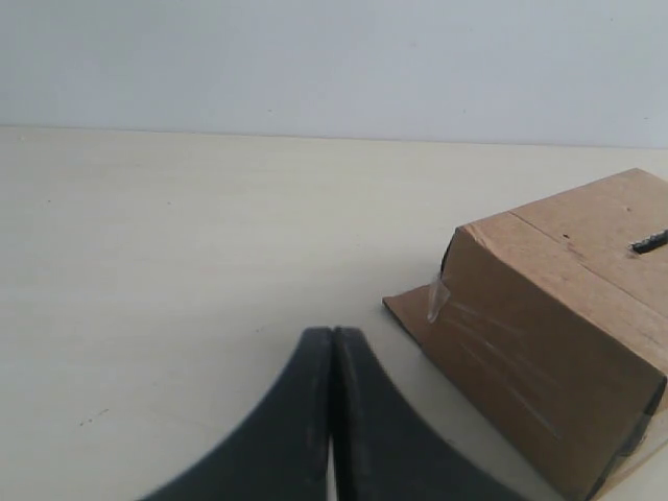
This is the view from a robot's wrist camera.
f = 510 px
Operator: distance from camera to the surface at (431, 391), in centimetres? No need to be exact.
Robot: 34 centimetres.
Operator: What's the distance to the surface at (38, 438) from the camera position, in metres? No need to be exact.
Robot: 0.29 metres.
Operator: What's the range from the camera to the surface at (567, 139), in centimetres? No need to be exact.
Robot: 70 centimetres.
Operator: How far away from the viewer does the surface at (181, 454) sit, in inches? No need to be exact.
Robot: 11 inches.
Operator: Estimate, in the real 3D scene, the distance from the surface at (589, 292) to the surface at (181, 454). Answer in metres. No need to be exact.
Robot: 0.24 metres.
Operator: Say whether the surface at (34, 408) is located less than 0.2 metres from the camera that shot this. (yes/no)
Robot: No.
